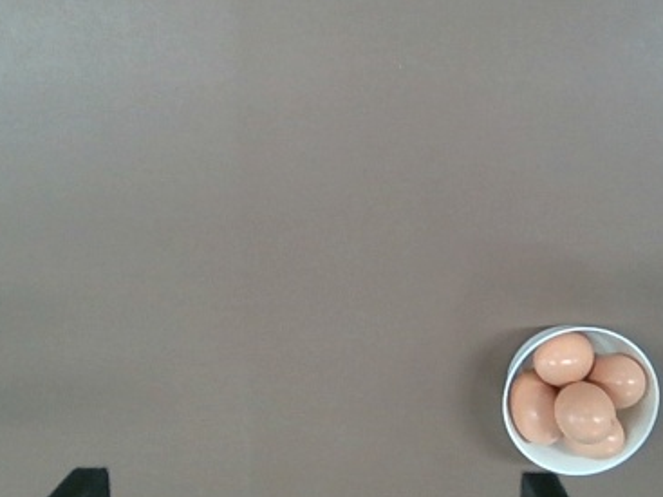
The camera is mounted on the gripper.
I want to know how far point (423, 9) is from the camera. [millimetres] Close to 522 mm.
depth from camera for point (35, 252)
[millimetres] Roughly 573 mm from the viewpoint.
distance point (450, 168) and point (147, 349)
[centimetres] Roughly 28.6 cm in a straight line.
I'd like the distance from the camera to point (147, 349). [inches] 22.9 in, roughly.
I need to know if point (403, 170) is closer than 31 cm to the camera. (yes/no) no
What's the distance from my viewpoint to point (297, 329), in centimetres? 57.1 cm, roughly.
